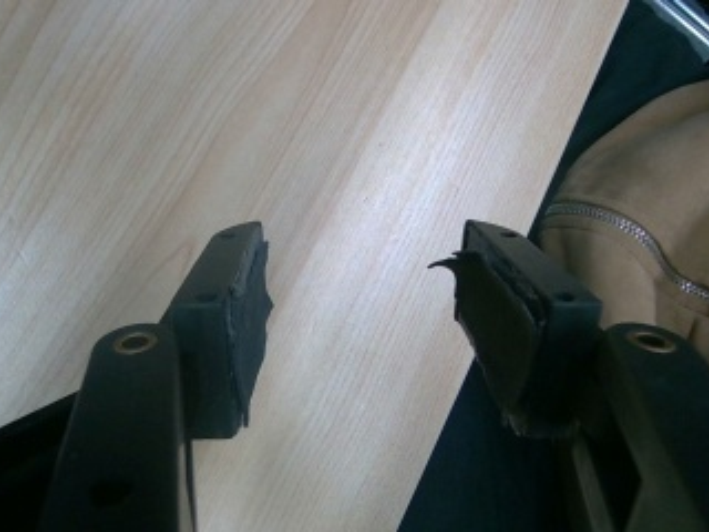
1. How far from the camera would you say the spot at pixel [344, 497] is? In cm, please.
I'd say 18.7 centimeters.
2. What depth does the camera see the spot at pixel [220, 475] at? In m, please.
About 0.174 meters from the camera.
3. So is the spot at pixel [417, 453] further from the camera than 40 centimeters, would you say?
no
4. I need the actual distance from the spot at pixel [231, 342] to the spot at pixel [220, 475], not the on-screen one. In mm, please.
Around 117 millimeters.
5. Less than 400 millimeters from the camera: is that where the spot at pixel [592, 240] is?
yes
